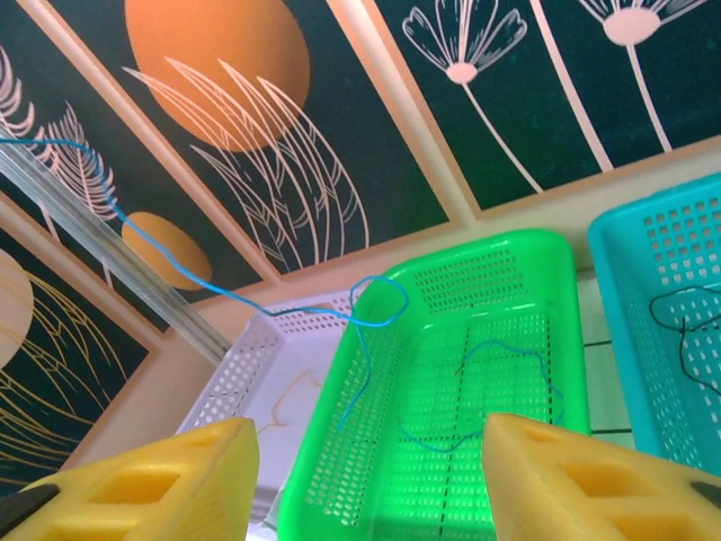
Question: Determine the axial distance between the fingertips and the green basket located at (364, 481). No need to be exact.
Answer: Approximately 25 cm.

